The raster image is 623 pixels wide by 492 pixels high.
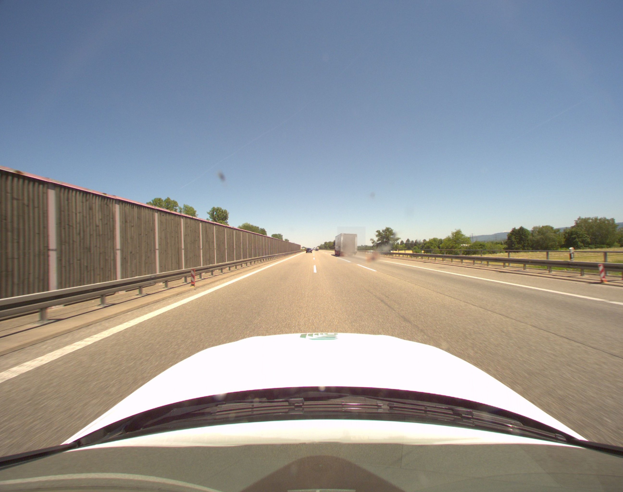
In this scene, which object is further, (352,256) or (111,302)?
(352,256)

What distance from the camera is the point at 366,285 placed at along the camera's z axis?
911 centimetres

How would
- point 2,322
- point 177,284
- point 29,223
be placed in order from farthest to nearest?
point 177,284, point 29,223, point 2,322

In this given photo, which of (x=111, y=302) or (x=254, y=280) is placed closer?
(x=111, y=302)

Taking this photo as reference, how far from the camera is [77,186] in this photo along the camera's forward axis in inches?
265

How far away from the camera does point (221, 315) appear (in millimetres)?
5357

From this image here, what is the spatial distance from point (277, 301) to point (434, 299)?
173 inches

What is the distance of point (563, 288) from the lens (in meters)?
7.84

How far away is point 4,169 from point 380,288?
10.2m

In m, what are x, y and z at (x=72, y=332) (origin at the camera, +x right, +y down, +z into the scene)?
(-4.54, 1.62, 4.36)

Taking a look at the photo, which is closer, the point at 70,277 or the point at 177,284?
the point at 70,277

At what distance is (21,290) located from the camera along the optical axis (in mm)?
5362

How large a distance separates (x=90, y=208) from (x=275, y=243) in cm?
3394

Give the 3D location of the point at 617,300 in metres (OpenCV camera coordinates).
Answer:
(7.92, 1.45, 6.13)

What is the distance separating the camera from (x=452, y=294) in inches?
281

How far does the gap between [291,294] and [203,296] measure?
9.39 feet

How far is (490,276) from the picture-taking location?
37.2 feet

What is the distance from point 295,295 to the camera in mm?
7484

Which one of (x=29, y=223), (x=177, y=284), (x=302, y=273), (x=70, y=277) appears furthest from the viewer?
(x=302, y=273)

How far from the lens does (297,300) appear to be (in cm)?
668

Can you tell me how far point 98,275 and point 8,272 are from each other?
85.9 inches

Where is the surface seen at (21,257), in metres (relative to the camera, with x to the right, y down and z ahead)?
(-6.80, 0.30, 5.39)

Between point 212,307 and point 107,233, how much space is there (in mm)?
4860
